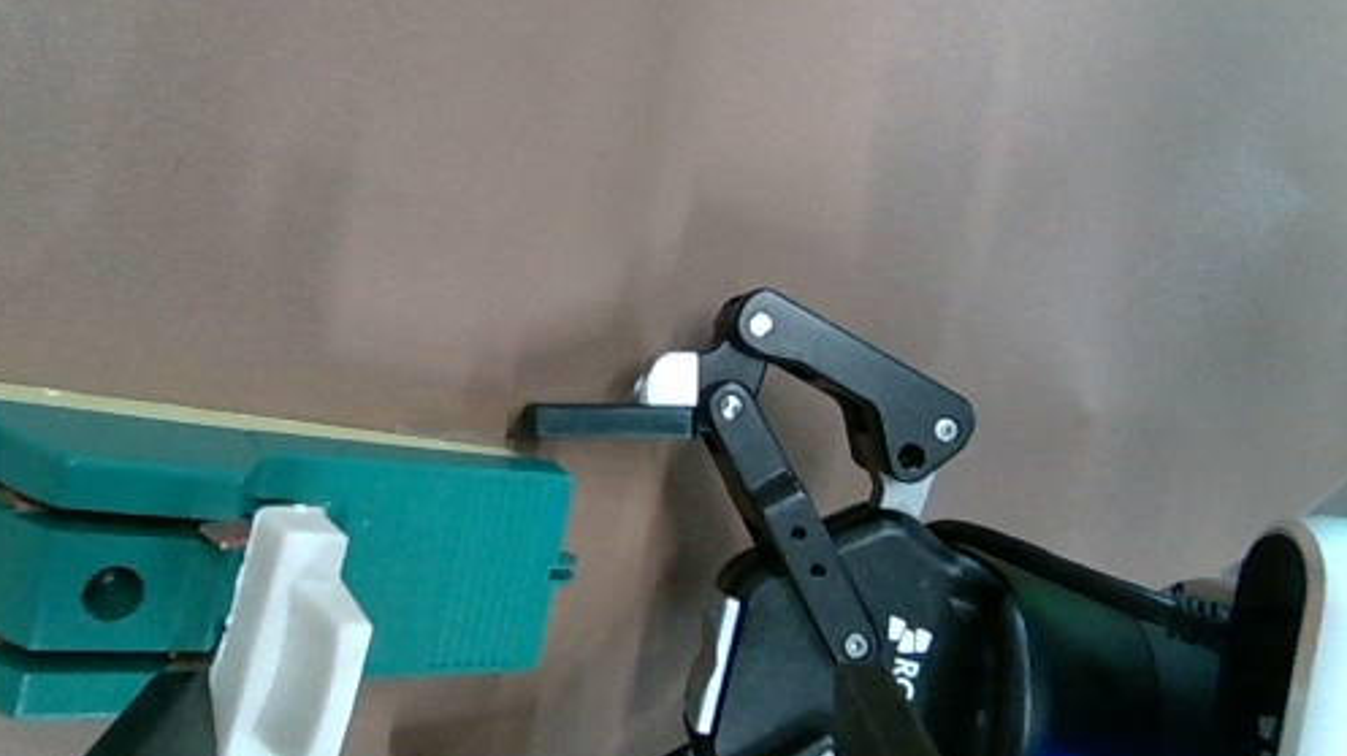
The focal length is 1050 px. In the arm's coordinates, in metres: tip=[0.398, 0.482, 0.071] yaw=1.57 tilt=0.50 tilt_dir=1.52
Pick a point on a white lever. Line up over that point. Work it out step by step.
White lever: at (294, 635)
Where the gripper would land: (424, 580)
Gap right in the image ≈ -0.034 m
Gap up in the image ≈ 0.014 m (measured in the arm's xy plane; from this camera angle, the point appears below the landing spot)
Image right, in the arm's axes = (cos(yaw), sin(yaw)) = (cos(1.57), sin(1.57)) = (0.001, 1.000)
Image up, in the arm's axes = (-sin(yaw), cos(yaw)) = (-1.000, 0.001)
Move = gap right * image right + gap up * image up = -0.034 * (0.001, 1.000) + 0.014 * (-1.000, 0.001) = (-0.014, -0.034) m
Goal = tip + move = (0.398, 0.482) + (-0.014, -0.034) = (0.384, 0.448) m
Length of the move = sqrt((-0.014)^2 + (-0.034)^2) = 0.037 m
Lined up to begin with (within 0.02 m)? 0.037 >= 0.02, so no
